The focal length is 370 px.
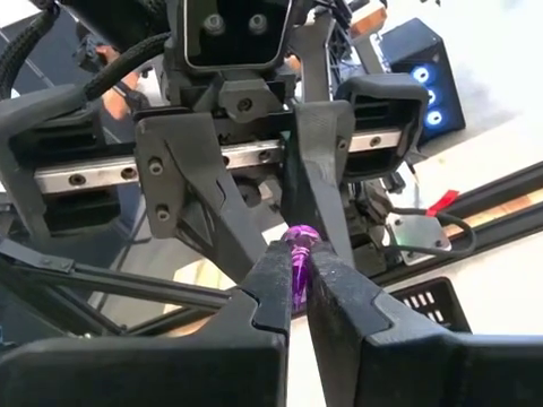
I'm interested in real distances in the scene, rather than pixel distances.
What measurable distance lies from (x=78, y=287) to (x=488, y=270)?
0.446m

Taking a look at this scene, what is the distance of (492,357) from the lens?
36 mm

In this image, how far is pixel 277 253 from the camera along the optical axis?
0.097m

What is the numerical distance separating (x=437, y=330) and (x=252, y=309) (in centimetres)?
3.2

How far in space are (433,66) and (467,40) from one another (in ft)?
3.401

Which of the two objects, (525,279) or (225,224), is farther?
(525,279)

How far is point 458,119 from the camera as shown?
1.948m

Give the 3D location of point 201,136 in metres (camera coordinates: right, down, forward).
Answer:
(-0.026, -0.025, 0.139)

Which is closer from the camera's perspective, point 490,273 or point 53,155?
point 53,155

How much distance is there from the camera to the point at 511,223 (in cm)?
37.5

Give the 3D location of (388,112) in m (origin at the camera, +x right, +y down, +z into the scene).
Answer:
(0.059, -0.046, 0.185)

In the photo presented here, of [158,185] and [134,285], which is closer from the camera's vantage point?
[158,185]

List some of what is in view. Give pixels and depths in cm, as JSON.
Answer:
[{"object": "small purple trinket", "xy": [300, 251], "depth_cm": 10.2}]

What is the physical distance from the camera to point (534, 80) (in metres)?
1.887

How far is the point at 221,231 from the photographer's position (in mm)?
130

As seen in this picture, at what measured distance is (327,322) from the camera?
0.266 feet

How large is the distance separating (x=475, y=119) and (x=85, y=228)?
215.3cm

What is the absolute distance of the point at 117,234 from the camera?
9.267ft
